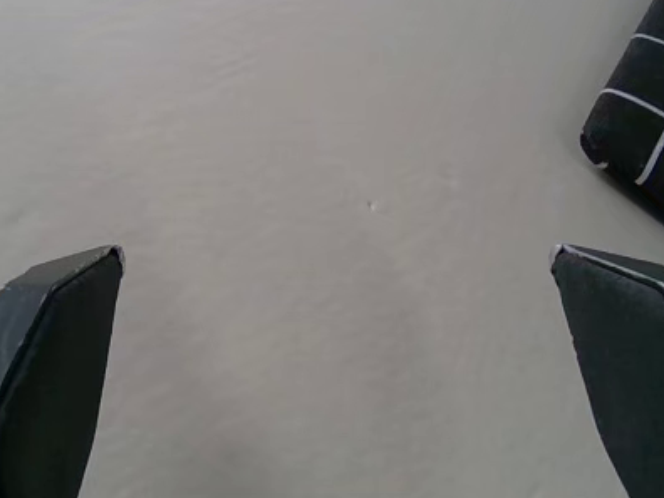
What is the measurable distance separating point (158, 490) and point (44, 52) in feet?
0.379

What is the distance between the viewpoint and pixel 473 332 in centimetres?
17.2

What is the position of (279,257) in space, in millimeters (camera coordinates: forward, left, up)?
(163, 13, -2)

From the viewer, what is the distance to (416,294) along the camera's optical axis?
17.1 centimetres

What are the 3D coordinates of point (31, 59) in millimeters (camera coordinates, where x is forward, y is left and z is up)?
(166, 78, 49)

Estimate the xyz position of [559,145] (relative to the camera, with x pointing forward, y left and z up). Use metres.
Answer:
(0.220, -0.073, 0.034)

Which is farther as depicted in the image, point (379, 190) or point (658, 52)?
point (658, 52)

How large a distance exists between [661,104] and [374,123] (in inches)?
3.90

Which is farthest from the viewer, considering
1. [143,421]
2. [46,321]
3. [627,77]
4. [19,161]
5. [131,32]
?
[627,77]

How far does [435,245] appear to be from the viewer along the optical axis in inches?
7.16

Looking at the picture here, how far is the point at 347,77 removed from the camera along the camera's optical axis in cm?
20.1

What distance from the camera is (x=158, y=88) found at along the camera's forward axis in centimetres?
17.5

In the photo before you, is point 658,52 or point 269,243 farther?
point 658,52

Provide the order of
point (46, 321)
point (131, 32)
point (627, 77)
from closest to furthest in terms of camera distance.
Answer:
point (46, 321) → point (131, 32) → point (627, 77)

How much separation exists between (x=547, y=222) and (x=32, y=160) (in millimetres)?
144

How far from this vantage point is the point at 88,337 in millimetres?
85

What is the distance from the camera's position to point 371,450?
14.6 cm

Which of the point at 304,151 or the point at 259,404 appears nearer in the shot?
the point at 259,404

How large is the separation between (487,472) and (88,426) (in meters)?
0.100

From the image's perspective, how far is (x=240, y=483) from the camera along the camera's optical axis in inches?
5.20

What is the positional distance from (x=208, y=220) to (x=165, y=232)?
0.45 inches

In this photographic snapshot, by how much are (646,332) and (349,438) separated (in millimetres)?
79

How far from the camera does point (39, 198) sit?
0.487 feet
